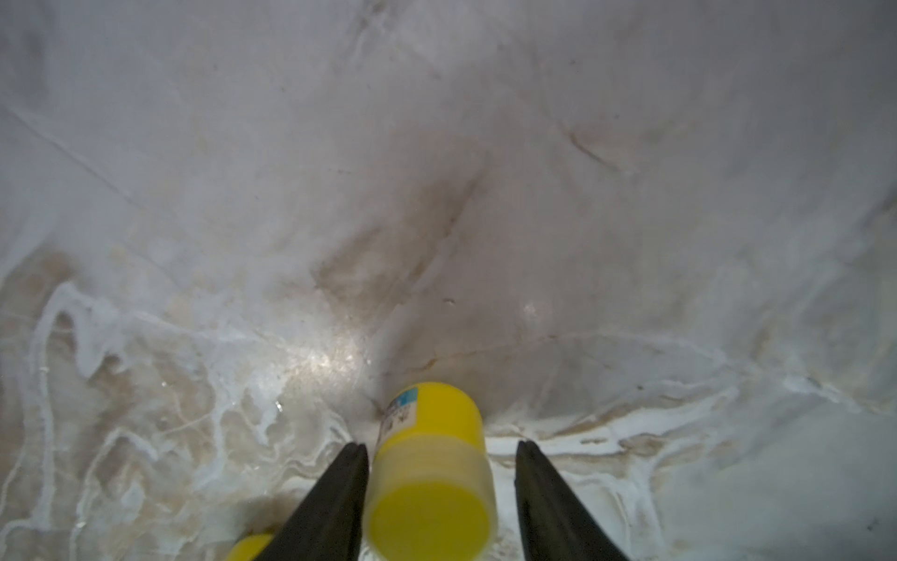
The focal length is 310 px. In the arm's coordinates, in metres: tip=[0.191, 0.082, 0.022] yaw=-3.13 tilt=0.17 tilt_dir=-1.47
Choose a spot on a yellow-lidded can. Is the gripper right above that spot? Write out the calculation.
Yellow-lidded can: pixel (431, 519)
Going straight down, the gripper lands at: (444, 458)
Gap right in the picture ≈ -0.003 m
Gap up in the picture ≈ -0.001 m
Picture right, in the arm's axes = (cos(yaw), sin(yaw)) = (cos(-3.13), sin(-3.13)) = (-1.000, -0.012)
Picture up, in the arm's axes = (-sin(yaw), cos(yaw)) = (0.012, -1.000)
Move = gap right × picture right + gap up × picture up = -0.003 × (-1.000, -0.012) + (-0.001) × (0.012, -1.000) = (0.003, 0.001) m
Target = tip + move = (0.191, 0.082) + (0.003, 0.001) = (0.194, 0.083) m
Length of the move = √(0.003² + 0.001²) = 0.003 m
Lined up (within 0.02 m)? 0.003 < 0.02, so yes
